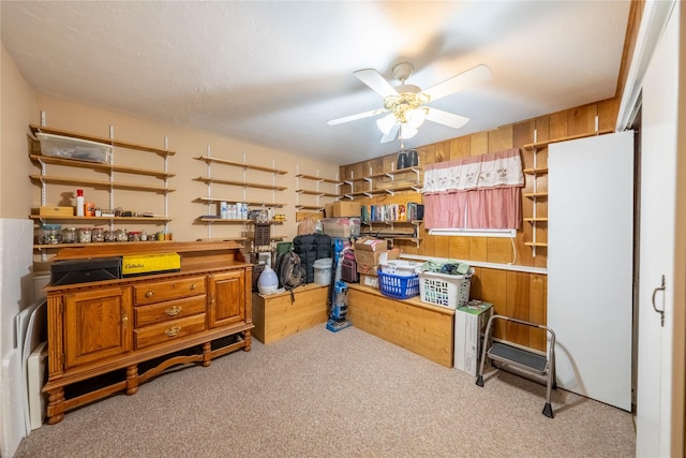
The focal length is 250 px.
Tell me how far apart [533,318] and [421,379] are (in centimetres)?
138

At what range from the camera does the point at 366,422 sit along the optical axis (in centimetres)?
177

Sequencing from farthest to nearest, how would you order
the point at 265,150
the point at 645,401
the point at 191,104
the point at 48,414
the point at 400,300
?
the point at 265,150, the point at 400,300, the point at 191,104, the point at 48,414, the point at 645,401

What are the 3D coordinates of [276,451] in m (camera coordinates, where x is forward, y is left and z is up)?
(1.54, 0.42, -1.38)

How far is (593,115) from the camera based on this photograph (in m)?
2.34

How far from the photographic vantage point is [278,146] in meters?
3.67

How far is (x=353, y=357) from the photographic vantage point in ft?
8.59

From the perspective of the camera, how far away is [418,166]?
3617 millimetres

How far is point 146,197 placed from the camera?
111 inches

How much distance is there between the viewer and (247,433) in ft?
5.47

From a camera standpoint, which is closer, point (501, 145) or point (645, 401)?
point (645, 401)

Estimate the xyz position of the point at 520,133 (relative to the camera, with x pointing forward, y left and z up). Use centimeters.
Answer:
(274, -196, 105)

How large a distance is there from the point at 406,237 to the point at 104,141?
3717mm

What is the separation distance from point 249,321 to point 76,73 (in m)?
2.58

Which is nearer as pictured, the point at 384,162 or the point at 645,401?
the point at 645,401

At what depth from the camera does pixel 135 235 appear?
264cm

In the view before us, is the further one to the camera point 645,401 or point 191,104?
point 191,104

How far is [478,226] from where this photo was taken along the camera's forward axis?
9.86 feet

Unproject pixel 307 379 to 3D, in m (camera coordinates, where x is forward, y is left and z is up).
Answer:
(2.25, 0.32, -1.36)

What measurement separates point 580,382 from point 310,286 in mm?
2787

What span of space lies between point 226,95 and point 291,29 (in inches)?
42.1

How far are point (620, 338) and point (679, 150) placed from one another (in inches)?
71.2

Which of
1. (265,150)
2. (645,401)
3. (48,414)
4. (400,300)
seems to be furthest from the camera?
(265,150)
